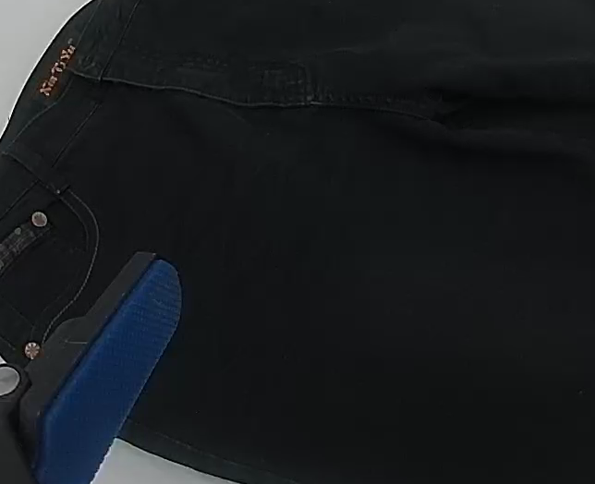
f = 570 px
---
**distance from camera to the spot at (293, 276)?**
29.0 cm

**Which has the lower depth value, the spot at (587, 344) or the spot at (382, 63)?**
the spot at (587, 344)

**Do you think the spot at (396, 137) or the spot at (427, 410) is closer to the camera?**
the spot at (427, 410)

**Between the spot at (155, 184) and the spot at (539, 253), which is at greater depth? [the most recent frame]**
the spot at (155, 184)

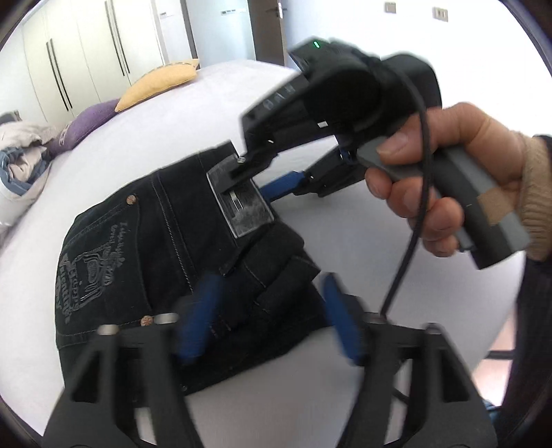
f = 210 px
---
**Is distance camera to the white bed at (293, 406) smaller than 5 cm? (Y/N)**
N

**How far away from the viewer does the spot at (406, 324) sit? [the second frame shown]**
14.0 cm

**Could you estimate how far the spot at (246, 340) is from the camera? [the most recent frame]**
14.1 cm

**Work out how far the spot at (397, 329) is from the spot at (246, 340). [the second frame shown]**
10.9 cm

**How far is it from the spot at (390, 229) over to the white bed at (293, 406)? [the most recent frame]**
19.2 cm

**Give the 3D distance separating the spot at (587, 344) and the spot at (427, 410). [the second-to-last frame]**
8.0 cm

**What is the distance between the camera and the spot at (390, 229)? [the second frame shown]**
20.3 cm

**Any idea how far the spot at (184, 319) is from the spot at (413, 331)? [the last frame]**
9.4 cm

